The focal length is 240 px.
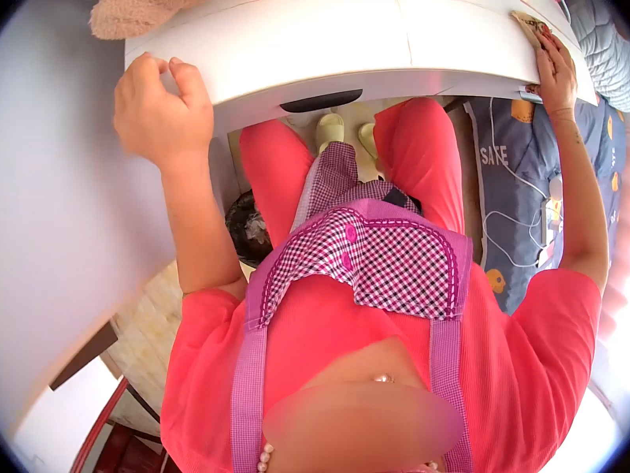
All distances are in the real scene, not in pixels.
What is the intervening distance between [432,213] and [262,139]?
32.9 cm

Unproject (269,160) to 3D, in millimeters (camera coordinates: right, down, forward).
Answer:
(-83, -138, 422)

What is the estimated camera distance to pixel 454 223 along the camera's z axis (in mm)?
382

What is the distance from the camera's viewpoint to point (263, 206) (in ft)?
1.53

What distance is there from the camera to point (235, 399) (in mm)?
144

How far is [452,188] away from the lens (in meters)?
0.37

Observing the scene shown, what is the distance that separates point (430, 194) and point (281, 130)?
11.42 inches

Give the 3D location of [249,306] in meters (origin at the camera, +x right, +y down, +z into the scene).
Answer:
(-0.063, 0.068, 0.223)

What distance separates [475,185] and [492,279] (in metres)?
0.40

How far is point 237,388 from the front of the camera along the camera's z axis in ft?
0.49

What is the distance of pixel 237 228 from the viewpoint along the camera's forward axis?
0.75 meters

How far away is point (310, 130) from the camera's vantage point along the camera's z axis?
86.0cm

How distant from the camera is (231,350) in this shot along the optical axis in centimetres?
19.1

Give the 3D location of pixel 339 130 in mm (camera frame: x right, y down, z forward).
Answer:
(88, -372, 795)

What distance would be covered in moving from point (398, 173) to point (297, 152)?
0.646 feet

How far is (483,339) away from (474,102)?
0.90 m

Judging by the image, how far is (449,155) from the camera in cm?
36.3
